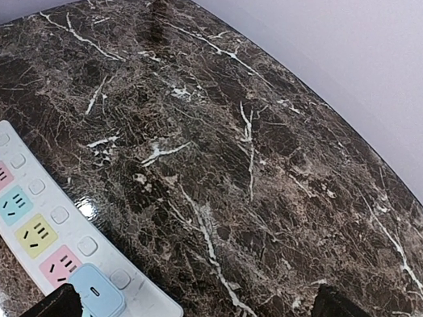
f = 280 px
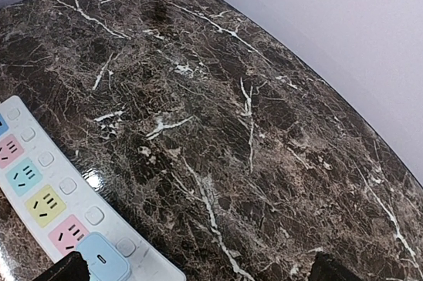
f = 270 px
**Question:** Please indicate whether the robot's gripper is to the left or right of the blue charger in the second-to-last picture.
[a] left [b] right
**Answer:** [b] right

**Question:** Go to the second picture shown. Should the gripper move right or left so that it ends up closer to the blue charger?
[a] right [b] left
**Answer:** [b] left

